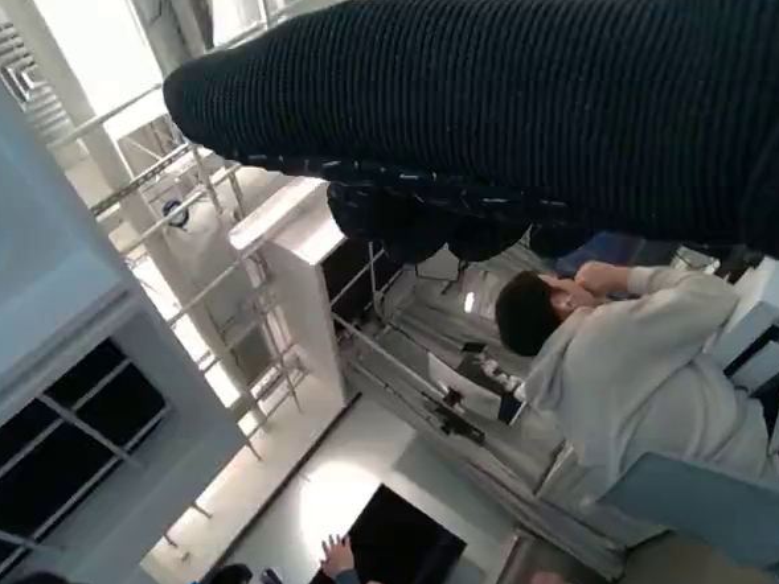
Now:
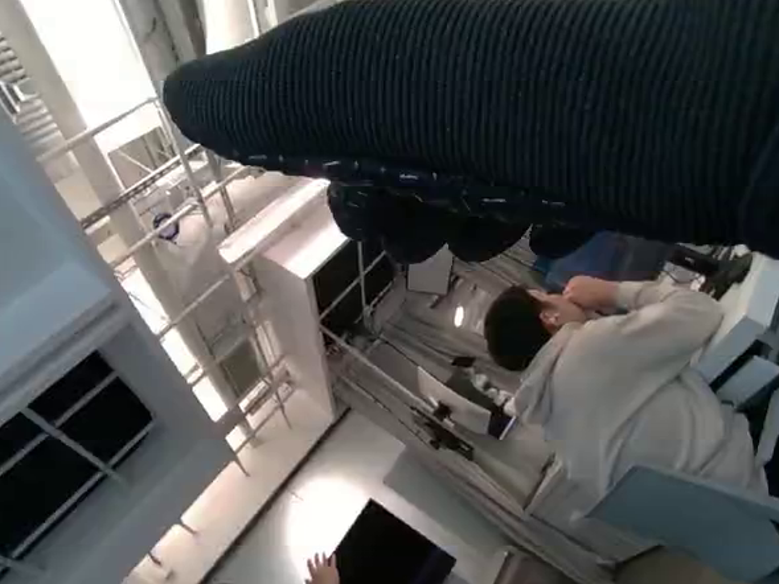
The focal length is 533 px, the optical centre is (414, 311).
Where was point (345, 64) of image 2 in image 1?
moved
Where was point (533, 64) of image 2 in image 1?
on the gripper
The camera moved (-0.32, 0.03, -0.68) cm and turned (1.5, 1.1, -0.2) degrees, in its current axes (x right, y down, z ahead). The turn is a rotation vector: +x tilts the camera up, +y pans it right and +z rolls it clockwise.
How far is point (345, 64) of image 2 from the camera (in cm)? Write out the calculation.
In image 1: it moved, so can't triangulate
Depth by eye ≈ 7.5 cm
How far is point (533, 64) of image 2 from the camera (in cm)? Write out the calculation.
In image 1: it moves with the camera, so can't triangulate
Depth by eye ≈ 6.5 cm
